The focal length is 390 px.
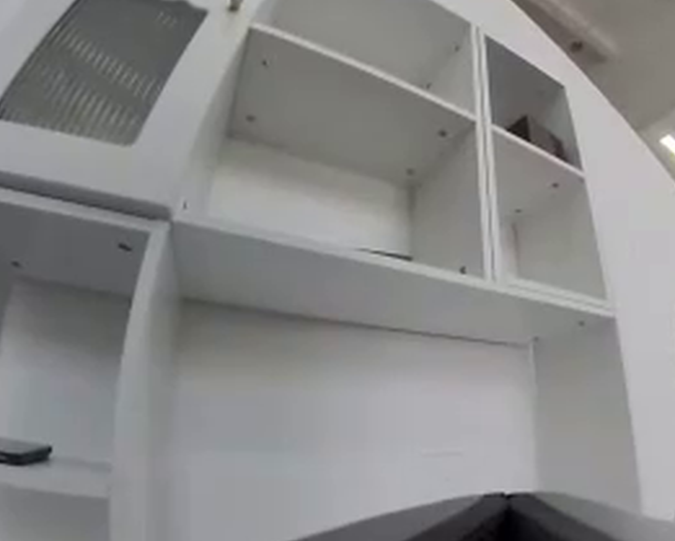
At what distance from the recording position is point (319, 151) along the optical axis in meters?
0.740

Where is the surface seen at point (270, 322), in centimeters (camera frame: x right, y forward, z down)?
(-10.6, 62.7, 7.9)

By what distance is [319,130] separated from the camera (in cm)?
69.2

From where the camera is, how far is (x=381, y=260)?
45.3 cm

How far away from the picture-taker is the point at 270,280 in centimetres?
52.2

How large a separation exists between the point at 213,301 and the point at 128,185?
0.257 metres

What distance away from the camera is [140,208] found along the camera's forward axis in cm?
39.3

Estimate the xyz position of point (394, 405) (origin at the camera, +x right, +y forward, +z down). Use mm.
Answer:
(88, 629, 225)

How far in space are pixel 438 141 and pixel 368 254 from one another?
335mm

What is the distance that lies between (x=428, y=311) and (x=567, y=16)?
4.908 meters

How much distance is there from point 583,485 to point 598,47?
17.040 feet

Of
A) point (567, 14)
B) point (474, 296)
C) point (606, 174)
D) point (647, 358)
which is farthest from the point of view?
point (567, 14)

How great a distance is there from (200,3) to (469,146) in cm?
44.9

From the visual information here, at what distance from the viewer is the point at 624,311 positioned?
934 mm

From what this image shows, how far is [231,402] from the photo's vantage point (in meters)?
0.567

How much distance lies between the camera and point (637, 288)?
3.278ft

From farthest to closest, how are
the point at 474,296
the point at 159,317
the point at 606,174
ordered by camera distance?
the point at 606,174 > the point at 474,296 > the point at 159,317

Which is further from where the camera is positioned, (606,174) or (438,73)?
(606,174)

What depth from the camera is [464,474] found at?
0.609 meters

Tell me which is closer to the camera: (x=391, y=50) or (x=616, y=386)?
(x=616, y=386)

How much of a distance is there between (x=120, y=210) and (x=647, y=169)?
1904 millimetres

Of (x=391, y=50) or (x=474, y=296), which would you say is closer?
(x=474, y=296)

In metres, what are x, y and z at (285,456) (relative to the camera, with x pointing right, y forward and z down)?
(-0.087, 0.555, 0.269)
